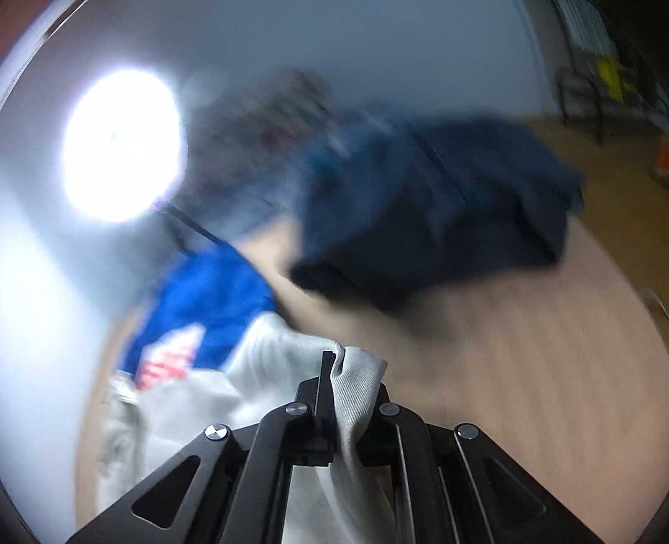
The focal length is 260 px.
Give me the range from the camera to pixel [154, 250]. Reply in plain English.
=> Maybe 690 mm.
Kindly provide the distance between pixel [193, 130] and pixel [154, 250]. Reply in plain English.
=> Looks like 506 mm.
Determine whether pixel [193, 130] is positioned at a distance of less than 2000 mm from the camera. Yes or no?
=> yes
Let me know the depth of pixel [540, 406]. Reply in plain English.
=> 115 mm.
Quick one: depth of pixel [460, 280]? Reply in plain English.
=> It's roughly 207 mm from the lens.
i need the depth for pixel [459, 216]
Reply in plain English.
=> 182 mm from the camera.
